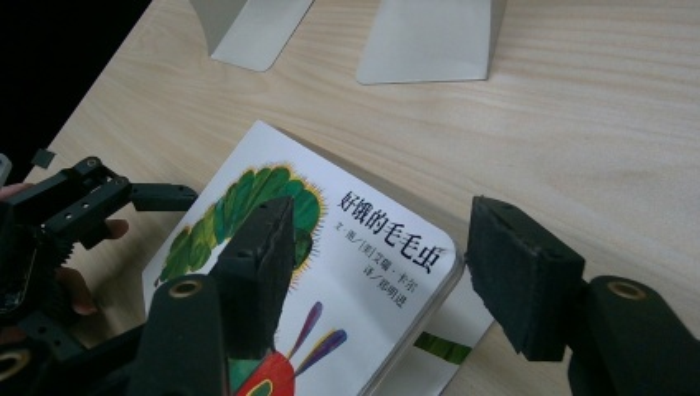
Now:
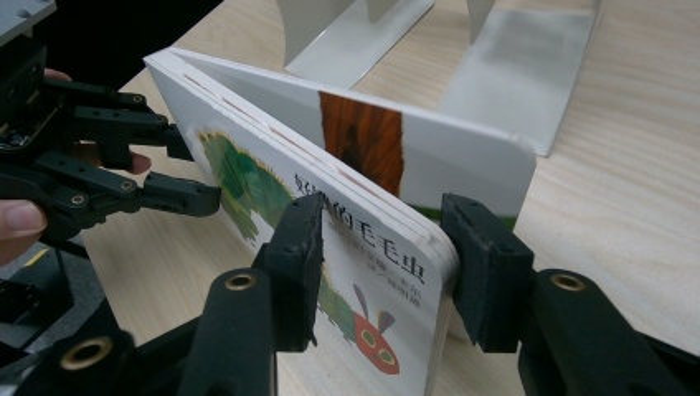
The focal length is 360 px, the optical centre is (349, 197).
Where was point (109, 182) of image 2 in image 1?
moved
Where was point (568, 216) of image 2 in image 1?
[518, 142]
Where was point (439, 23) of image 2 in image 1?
out of view
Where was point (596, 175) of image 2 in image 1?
[544, 86]
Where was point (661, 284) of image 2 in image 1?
[634, 198]
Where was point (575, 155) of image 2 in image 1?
[517, 69]
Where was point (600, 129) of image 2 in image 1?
[542, 31]
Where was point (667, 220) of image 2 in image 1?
[633, 118]
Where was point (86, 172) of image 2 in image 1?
moved
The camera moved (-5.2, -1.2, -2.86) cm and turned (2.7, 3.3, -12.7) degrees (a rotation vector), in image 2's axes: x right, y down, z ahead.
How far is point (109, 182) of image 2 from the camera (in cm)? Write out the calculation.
In image 1: it moved, so can't triangulate
Depth by eye ~ 18.8 cm
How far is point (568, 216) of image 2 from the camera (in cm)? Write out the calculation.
In image 1: (518, 142)
Lens distortion: small
Without the rotation = (518, 142) rotated by (-2.7, -3.3, 12.7) degrees = (499, 195)
Shift in x = 499 - 568 = -69 px
Pixels from centre = 499 - 349 = 150 px
Depth = (focal length * move right - pixels from centre * move ahead) / shift = (360 * (-5.2) - 150 * (-2.86)) / (-69) = (-1872 - (-429)) / (-69) = -1443 / (-69) = 20.9 cm
